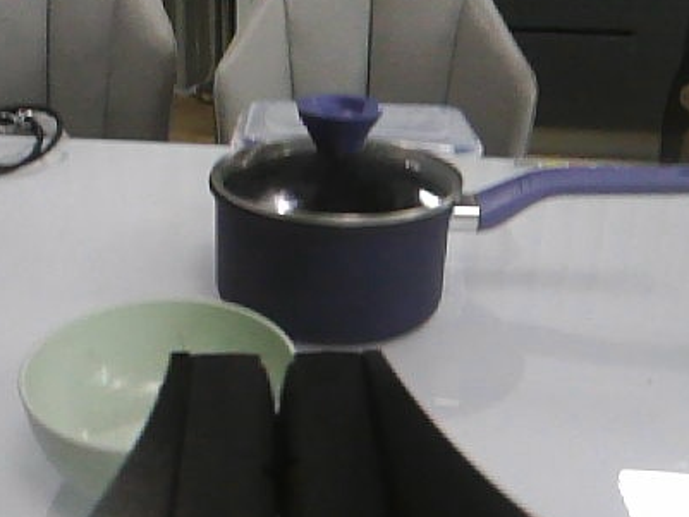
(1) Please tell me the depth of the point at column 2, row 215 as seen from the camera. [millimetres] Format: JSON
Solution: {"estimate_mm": 720}
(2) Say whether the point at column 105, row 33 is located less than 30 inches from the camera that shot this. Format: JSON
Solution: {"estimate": false}
